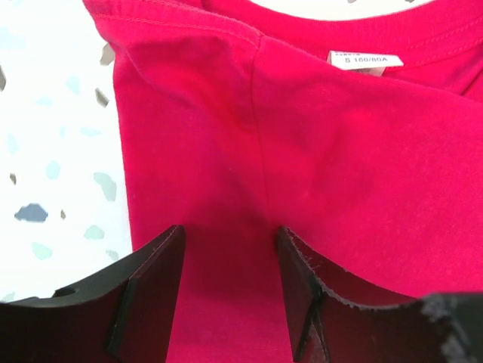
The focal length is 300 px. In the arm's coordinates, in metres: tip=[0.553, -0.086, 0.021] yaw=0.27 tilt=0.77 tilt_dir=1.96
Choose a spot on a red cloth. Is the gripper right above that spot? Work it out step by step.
Red cloth: pixel (250, 138)
Going straight down, the gripper lands at: (230, 232)
Offset right in the picture ~ 0.011 m
Offset up in the picture ~ 0.047 m
Picture right, in the arm's axes = (cos(yaw), sin(yaw)) = (cos(0.27), sin(0.27)) = (0.964, 0.267)
Picture up, in the arm's axes = (-sin(yaw), cos(yaw)) = (-0.267, 0.964)
Move = offset right * picture right + offset up * picture up = 0.011 * (0.964, 0.267) + 0.047 * (-0.267, 0.964) = (-0.002, 0.048) m
Target = tip + move = (0.553, -0.086) + (-0.002, 0.048) = (0.551, -0.038) m
Length of the move = sqrt((-0.002)**2 + 0.048**2) = 0.048 m
Lined up (within 0.02 m)? 0.048 >= 0.02, so no
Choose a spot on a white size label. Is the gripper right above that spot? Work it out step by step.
White size label: pixel (346, 60)
Going straight down, the gripper lands at: (230, 232)
Offset right in the picture ~ 0.055 m
Offset up in the picture ~ 0.083 m
Picture right, in the arm's axes = (cos(yaw), sin(yaw)) = (cos(0.27), sin(0.27)) = (0.964, 0.267)
Picture up, in the arm's axes = (-sin(yaw), cos(yaw)) = (-0.267, 0.964)
Move = offset right * picture right + offset up * picture up = 0.055 * (0.964, 0.267) + 0.083 * (-0.267, 0.964) = (0.031, 0.095) m
Target = tip + move = (0.553, -0.086) + (0.031, 0.095) = (0.584, 0.009) m
Length of the move = sqrt(0.031**2 + 0.095**2) = 0.100 m
Lined up (within 0.02 m)? 0.100 >= 0.02, so no
